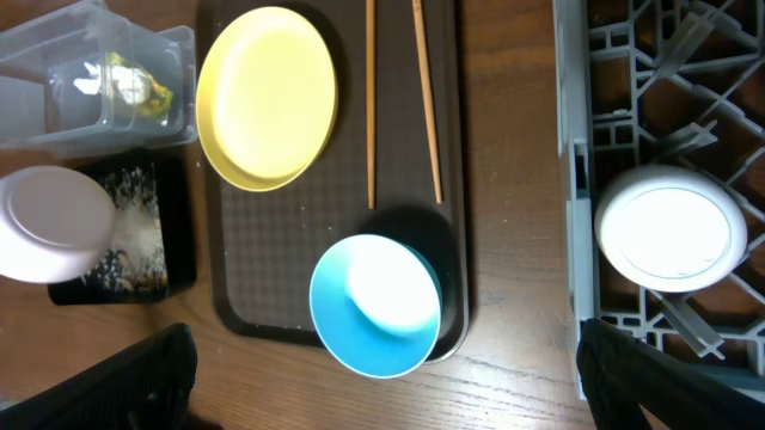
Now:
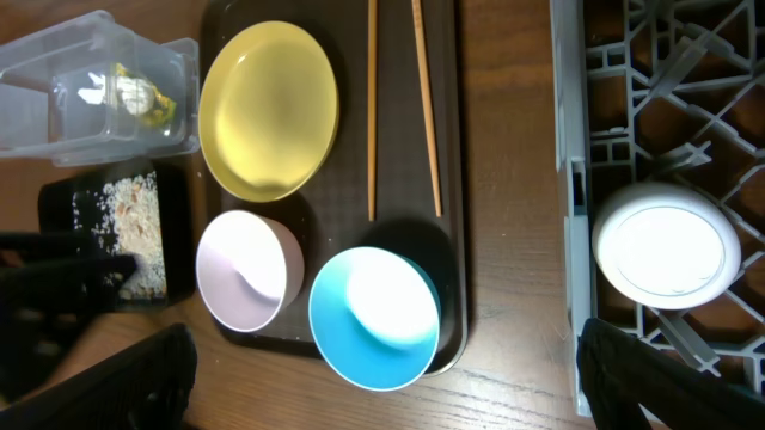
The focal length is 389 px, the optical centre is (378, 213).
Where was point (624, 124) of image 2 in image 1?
[627, 107]
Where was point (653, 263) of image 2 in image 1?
[657, 245]
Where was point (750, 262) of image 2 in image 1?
[754, 245]
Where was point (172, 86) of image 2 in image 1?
[169, 75]
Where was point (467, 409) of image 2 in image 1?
[469, 395]
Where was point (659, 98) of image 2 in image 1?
[663, 79]
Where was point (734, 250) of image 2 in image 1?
[740, 232]
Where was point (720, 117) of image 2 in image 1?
[726, 97]
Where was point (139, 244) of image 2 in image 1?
[138, 236]
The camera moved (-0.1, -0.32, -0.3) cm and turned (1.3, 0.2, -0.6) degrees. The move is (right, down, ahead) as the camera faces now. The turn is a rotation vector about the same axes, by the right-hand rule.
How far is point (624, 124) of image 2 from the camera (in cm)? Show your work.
Match in image 1: (627, 107)
Lens distortion: small
With the camera's turn undone = (627, 107) rotated by (-1.3, -0.2, 0.6) degrees = (625, 119)
Shift in y = 119 - 124 = -5 px, too small to triangulate
Estimated depth ≈ 27.1 cm
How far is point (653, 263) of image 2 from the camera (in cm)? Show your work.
Match in image 1: (657, 245)
Lens distortion: small
With the camera's turn undone = (657, 245) rotated by (-1.3, -0.2, 0.6) degrees = (655, 257)
Shift in y = 257 - 263 = -6 px, too small to triangulate
Estimated depth ≈ 19.0 cm
